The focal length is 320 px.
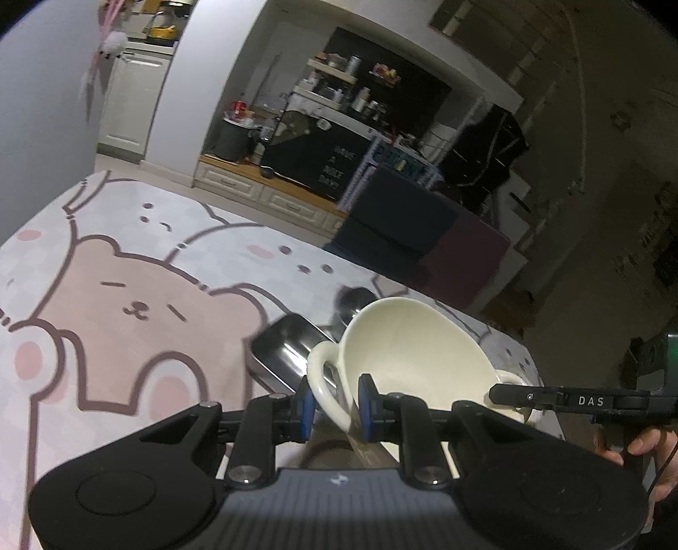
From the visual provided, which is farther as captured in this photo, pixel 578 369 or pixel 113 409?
pixel 578 369

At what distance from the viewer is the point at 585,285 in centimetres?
230.8

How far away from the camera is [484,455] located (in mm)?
62

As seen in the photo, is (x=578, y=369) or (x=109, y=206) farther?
(x=578, y=369)

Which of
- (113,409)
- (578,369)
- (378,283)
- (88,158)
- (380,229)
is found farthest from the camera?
(578,369)

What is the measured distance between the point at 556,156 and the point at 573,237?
992 mm

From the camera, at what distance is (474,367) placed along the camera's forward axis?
0.727ft

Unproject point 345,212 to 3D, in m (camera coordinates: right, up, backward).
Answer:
(0.048, 0.685, -2.125)

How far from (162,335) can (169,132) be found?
2.043 meters

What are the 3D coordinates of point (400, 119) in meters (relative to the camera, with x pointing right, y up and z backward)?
(0.427, 1.326, -1.874)

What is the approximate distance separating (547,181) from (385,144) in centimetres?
125.3

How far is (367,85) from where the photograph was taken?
1.650 metres

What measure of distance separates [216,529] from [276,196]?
217.9 centimetres

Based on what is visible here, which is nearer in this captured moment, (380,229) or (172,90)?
(380,229)

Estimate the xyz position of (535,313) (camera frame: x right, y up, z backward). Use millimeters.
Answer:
(2049, -21, -2853)

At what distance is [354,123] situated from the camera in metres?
1.746

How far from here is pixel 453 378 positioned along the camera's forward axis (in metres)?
0.219

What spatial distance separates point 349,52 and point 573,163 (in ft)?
5.967

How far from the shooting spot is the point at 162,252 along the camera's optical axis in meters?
0.434

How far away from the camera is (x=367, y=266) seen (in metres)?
1.360

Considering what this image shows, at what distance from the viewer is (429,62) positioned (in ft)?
5.082

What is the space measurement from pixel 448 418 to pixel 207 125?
2.189 metres

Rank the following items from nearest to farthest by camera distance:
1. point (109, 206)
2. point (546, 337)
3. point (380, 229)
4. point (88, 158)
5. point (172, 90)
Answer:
point (109, 206), point (88, 158), point (380, 229), point (172, 90), point (546, 337)
